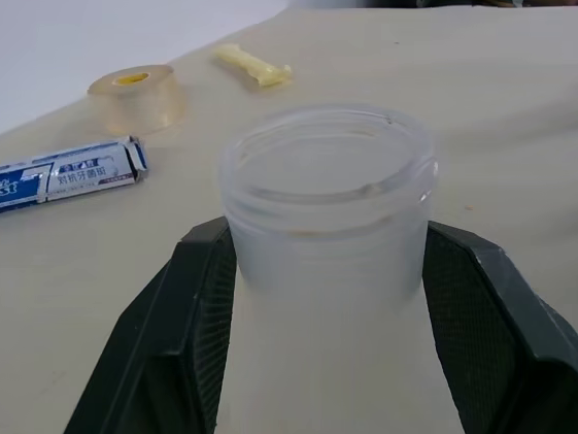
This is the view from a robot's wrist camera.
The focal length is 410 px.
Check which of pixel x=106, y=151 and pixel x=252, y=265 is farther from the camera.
Pixel x=106, y=151 lies farther out.
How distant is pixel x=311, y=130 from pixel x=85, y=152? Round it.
Close to 12 inches.
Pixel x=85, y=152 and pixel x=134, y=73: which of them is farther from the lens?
I'd go with pixel x=134, y=73.
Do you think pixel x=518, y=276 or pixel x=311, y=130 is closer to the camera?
Pixel x=518, y=276, by the look of it.
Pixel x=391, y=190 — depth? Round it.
Roughly 3 inches.
